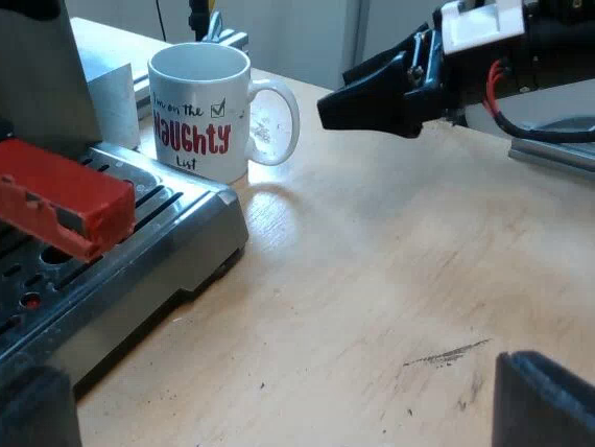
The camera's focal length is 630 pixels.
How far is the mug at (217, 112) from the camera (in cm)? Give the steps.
Physical size ≈ 11.6 cm
Endpoints: (177, 43), (248, 166)
Size in the image = sqrt((248 - 177)^2 + (166 - 43)^2) = 142 px
Depth = focal length * physical size / size in the image = 630 * 11.6 / 142 = 51.5 cm
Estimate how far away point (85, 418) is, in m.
0.34
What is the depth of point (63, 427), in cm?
11.4
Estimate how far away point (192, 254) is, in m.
0.40
